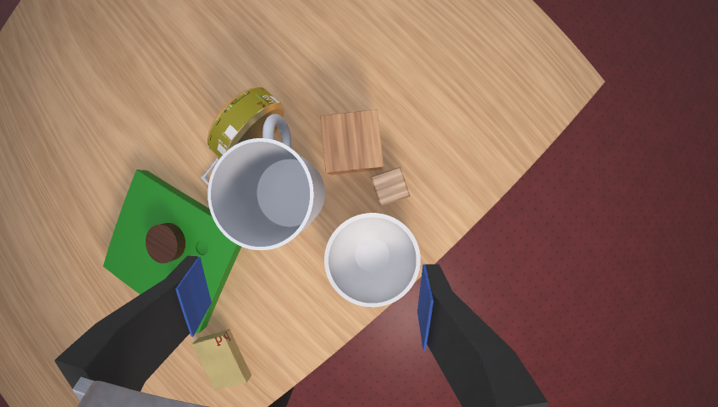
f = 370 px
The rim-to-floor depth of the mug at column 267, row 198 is 4.5 inches.
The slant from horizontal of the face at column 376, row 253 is 0 degrees.
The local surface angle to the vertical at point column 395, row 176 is 90 degrees.
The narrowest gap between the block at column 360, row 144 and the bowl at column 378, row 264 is 1.7 inches.
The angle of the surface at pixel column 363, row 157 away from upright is 90 degrees.
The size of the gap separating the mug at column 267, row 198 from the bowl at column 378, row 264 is 0.9 inches.
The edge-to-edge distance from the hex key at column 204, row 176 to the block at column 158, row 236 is 0.9 inches.
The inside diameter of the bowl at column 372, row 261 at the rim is 3.6 inches.
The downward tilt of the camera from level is 87 degrees.
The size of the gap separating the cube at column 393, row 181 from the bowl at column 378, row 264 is 0.3 inches.
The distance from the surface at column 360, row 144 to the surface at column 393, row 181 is 2.1 inches.
